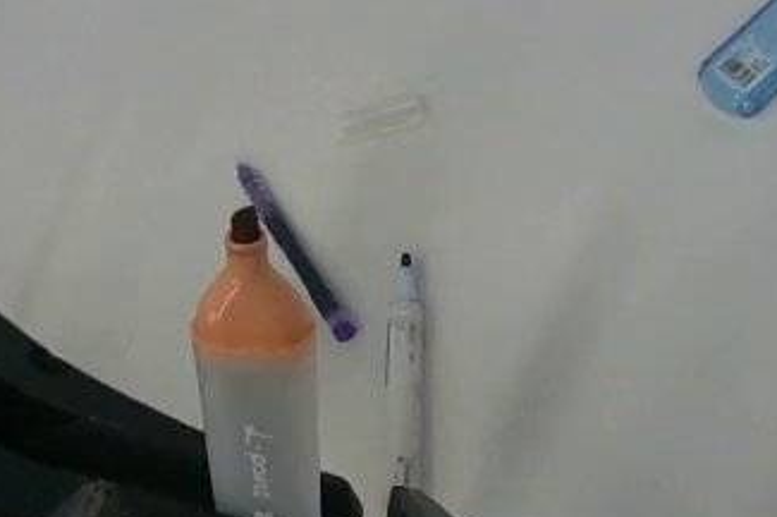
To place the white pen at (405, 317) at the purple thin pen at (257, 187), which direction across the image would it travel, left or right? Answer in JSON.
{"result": "left"}
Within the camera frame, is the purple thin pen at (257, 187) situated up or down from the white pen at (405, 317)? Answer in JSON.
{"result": "up"}
